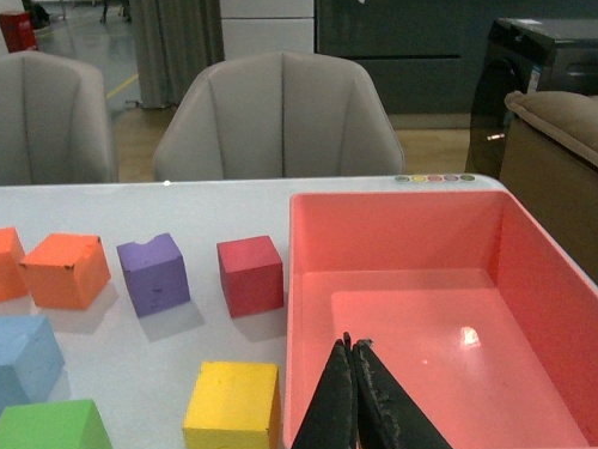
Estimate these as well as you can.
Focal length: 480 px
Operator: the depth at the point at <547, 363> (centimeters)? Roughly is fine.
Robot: 43
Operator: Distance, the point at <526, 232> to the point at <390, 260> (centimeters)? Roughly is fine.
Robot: 15
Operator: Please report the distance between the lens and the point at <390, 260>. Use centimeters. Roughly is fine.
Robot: 57
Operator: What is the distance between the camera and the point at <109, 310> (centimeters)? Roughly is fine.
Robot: 52
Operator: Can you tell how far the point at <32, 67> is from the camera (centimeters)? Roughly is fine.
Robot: 97
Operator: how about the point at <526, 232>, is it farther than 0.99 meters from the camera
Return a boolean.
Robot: false
